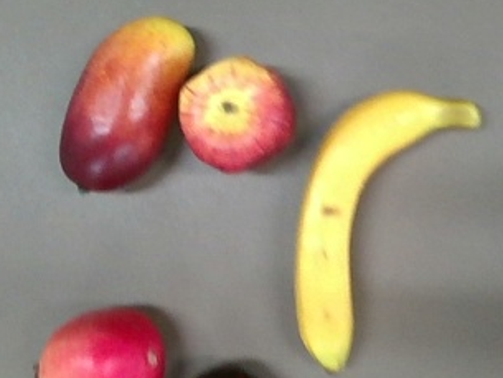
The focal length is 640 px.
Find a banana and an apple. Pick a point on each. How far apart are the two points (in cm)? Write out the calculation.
Banana: at (385, 122), depth ≈ 39.1 cm
Apple: at (103, 365), depth ≈ 39.0 cm
Difference across the image ≈ 22.7 cm
Depth difference = 39.1 − 39.0 = 0.1 cm
Total distance = √(difference across the image² + depth difference²) = √(22.7² + 0.1²) = 22.7 cm
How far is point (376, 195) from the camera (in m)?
0.427
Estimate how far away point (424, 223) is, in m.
0.424
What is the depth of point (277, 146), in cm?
38.0
